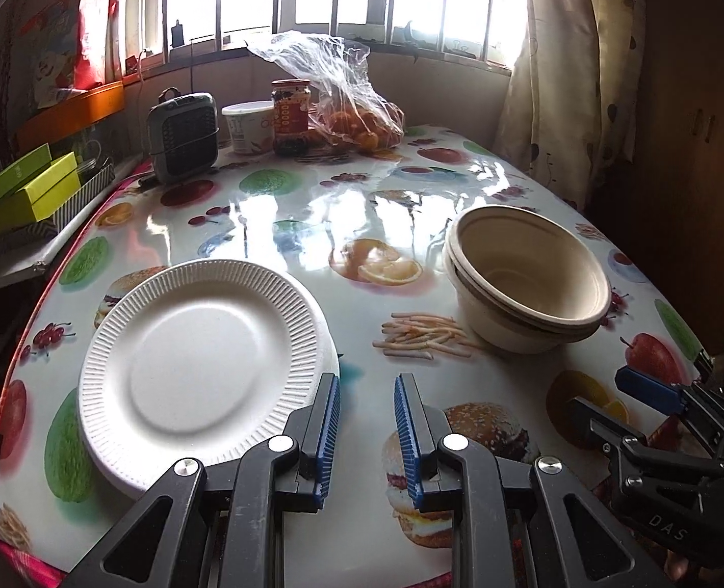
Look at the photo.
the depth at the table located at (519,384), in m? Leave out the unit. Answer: 0.188
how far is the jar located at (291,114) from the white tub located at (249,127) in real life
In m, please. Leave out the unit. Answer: 0.084
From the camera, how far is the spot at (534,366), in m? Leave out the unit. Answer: 0.199
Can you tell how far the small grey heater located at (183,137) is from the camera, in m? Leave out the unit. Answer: 0.372
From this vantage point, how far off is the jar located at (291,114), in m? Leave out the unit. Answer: 0.443
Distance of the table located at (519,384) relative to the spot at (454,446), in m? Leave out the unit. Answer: 0.140
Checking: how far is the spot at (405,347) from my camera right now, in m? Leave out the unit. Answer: 0.209
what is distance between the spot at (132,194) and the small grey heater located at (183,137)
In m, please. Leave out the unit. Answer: 0.126
